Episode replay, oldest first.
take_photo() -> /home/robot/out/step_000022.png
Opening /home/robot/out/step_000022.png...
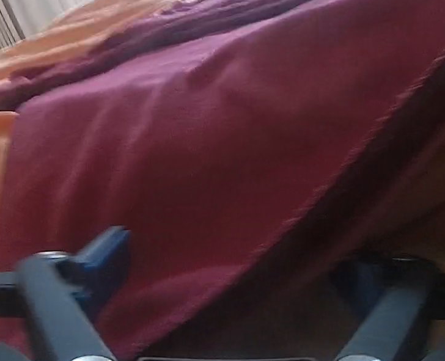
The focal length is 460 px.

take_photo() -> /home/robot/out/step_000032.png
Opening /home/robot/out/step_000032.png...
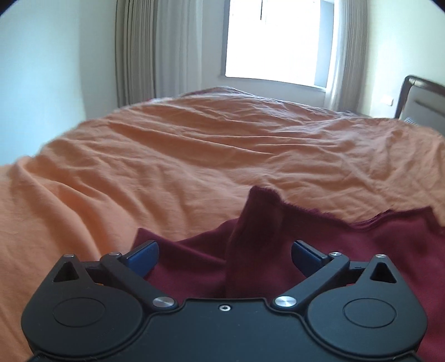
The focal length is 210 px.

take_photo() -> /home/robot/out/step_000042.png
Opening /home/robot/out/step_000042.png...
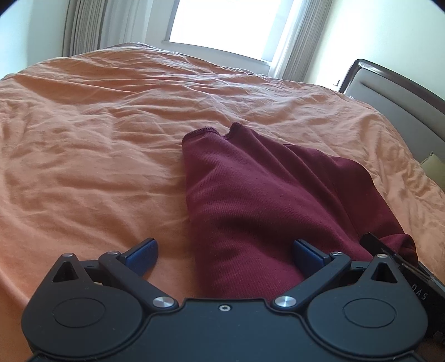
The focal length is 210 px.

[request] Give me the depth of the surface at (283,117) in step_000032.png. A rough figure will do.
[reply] 552 mm
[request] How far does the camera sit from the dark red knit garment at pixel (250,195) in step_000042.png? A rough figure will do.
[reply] 157 mm
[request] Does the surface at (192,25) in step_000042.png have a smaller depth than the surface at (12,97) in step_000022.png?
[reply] No
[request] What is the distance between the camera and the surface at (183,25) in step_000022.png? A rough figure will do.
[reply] 398 mm
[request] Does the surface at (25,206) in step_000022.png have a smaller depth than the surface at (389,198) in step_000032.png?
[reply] Yes
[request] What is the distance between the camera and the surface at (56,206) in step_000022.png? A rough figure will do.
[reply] 214 mm
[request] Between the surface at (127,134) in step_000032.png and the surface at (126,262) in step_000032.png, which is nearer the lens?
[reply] The surface at (126,262) in step_000032.png
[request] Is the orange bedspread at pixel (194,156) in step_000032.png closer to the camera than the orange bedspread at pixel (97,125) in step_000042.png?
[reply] No
